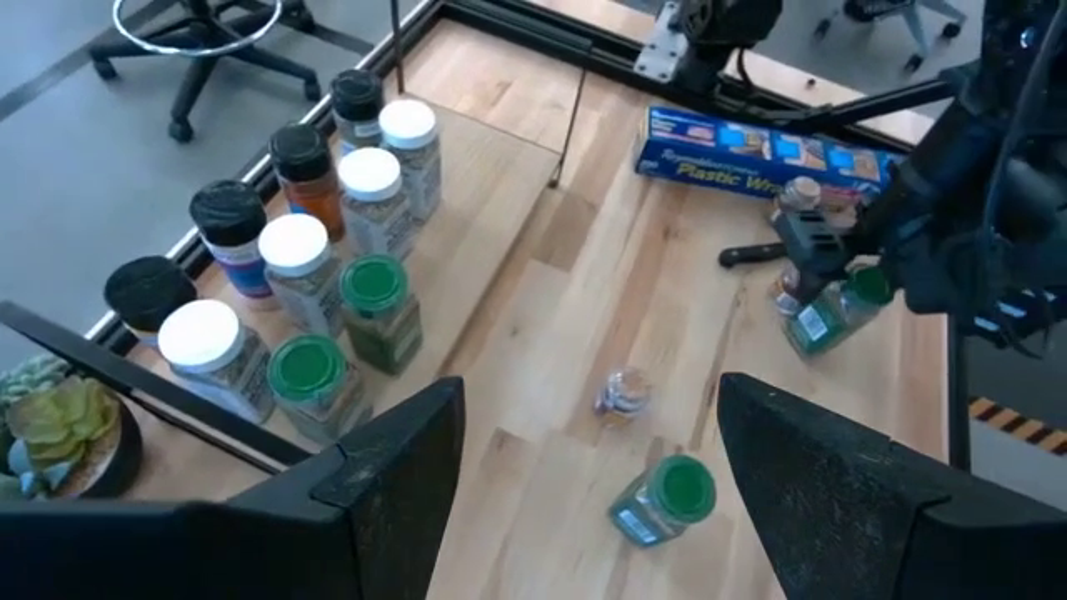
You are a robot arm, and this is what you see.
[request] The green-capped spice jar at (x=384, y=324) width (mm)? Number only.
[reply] 51
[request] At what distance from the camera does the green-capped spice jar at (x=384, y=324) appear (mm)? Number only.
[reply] 366
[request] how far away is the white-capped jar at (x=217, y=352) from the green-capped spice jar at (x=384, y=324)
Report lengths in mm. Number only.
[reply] 100
